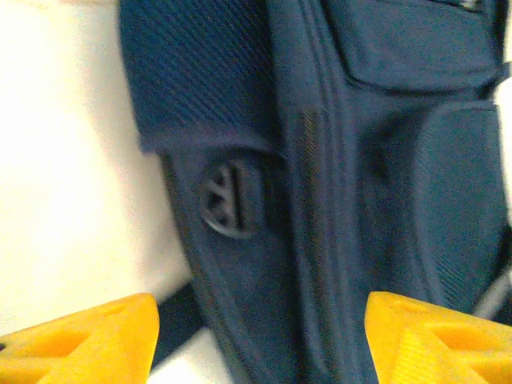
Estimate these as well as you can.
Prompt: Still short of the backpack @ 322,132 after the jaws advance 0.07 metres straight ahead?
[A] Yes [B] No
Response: B

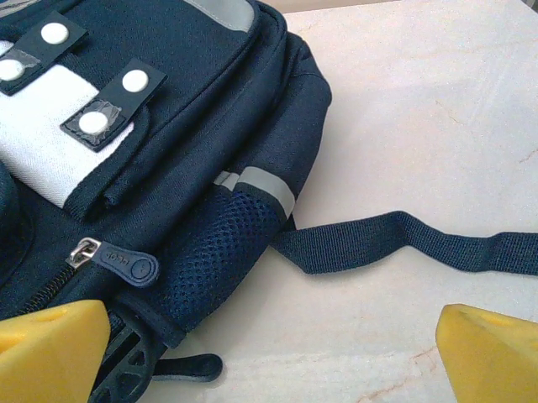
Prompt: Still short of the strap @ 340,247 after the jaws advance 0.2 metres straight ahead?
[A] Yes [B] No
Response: B

